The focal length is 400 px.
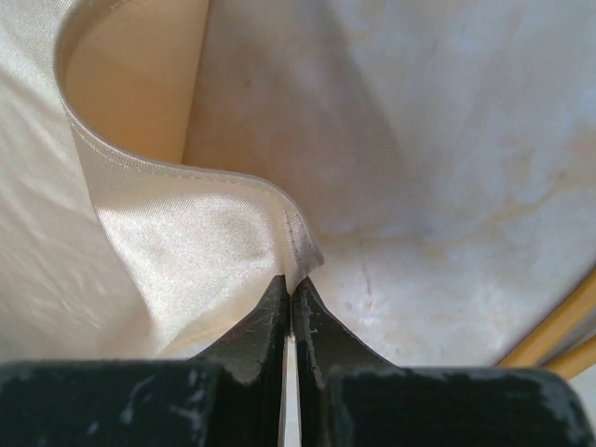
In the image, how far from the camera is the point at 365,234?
0.480ft

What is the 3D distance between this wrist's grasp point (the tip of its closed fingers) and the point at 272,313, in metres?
0.05

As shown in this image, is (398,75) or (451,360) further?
(451,360)

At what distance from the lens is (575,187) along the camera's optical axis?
0.11 metres

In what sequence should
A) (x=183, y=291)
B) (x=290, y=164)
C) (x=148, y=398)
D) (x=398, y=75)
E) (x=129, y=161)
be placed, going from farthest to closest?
1. (x=183, y=291)
2. (x=129, y=161)
3. (x=290, y=164)
4. (x=398, y=75)
5. (x=148, y=398)

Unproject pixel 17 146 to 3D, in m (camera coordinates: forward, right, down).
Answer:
(0.198, -0.138, -0.038)

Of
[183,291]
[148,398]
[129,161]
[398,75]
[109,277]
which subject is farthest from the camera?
[109,277]

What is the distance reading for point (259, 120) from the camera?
0.448 feet

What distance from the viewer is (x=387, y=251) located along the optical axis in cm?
14.7

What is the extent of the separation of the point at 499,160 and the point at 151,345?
22.9 centimetres

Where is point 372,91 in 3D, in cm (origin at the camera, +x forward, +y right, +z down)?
(11.6, 2.2, -3.8)

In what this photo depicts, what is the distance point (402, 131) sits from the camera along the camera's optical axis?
0.12 metres

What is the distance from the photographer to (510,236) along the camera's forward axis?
0.12 m

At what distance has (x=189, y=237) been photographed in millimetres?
175

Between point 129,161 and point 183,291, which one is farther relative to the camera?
point 183,291

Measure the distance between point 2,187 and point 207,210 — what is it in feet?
0.48

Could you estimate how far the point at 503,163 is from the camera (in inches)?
4.46

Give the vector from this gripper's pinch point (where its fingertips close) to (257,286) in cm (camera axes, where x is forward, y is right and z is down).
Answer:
(2.1, -1.5, 0.5)

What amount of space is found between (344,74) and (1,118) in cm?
17.0

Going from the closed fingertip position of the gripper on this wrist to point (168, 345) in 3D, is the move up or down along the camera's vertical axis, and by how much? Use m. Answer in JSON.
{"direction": "down", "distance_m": 0.051}

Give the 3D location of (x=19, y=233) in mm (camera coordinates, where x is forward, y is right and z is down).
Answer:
(249, -173, 6)

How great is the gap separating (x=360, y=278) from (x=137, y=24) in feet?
0.39

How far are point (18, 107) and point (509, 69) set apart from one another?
197mm

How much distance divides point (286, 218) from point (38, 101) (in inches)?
4.82

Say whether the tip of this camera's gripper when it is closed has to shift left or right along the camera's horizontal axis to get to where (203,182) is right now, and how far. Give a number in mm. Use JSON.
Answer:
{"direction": "left", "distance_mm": 34}

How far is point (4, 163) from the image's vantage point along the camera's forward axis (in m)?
0.21

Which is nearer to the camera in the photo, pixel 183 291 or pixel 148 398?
pixel 148 398
